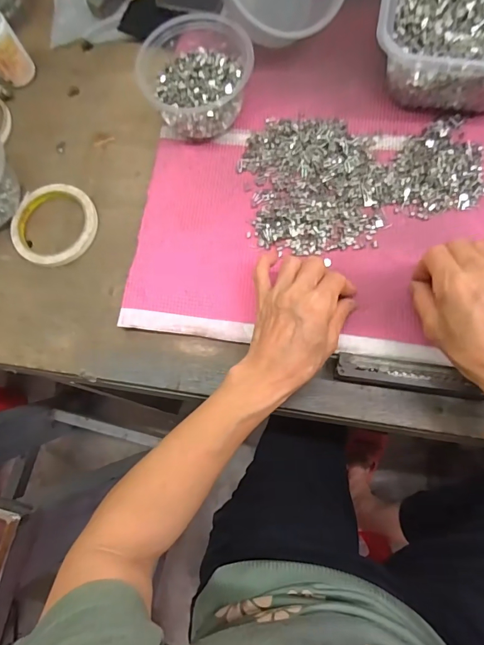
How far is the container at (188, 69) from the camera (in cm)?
42.5
